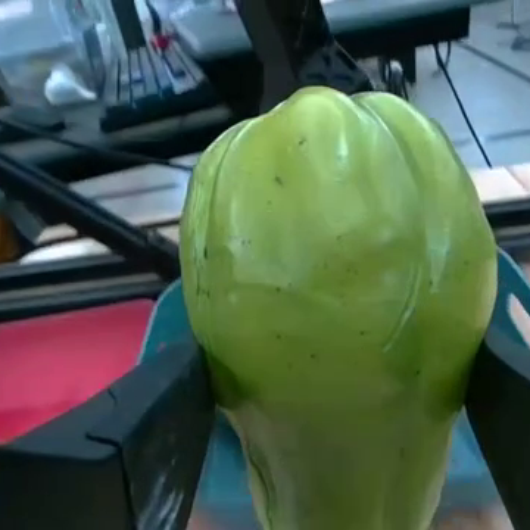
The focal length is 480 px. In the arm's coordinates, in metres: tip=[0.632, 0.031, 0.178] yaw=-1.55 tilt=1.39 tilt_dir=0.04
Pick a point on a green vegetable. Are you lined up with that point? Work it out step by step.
Green vegetable: at (340, 249)
Going straight down, the gripper lands at: (339, 352)
Offset right in the image ≈ 0.003 m
Offset up in the image ≈ -0.010 m (measured in the arm's xy plane; from this camera angle, the point appears above the landing spot)
Image right, in the arm's axes = (cos(yaw), sin(yaw)) = (cos(-1.55), sin(-1.55)) = (0.021, -1.000)
Image up, in the arm's axes = (-sin(yaw), cos(yaw)) = (1.000, 0.021)
Move = offset right * image right + offset up * image up = 0.003 * (0.021, -1.000) + (-0.010) * (1.000, 0.021) = (-0.010, -0.003) m
New position = tip + move = (0.632, 0.031) + (-0.010, -0.003) = (0.622, 0.028) m
Length of the move = sqrt((-0.010)^2 + (-0.003)^2) = 0.010 m
Lined up (within 0.02 m)? 0.010 < 0.02, so yes
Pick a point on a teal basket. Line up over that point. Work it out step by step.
Teal basket: at (223, 501)
Going straight down, the gripper lands at: (339, 352)
Offset right in the image ≈ -0.063 m
Offset up in the image ≈ 0.052 m (measured in the arm's xy plane; from this camera angle, the point appears below the landing spot)
Image right, in the arm's axes = (cos(yaw), sin(yaw)) = (cos(-1.55), sin(-1.55)) = (0.021, -1.000)
Image up, in the arm's axes = (-sin(yaw), cos(yaw)) = (1.000, 0.021)
Move = offset right * image right + offset up * image up = -0.063 * (0.021, -1.000) + 0.052 * (1.000, 0.021) = (0.051, 0.064) m
New position = tip + move = (0.632, 0.031) + (0.051, 0.064) = (0.683, 0.095) m
Length of the move = sqrt(0.051^2 + 0.064^2) = 0.082 m
Lined up before moving (within 0.02 m)? 0.082 >= 0.02, so no
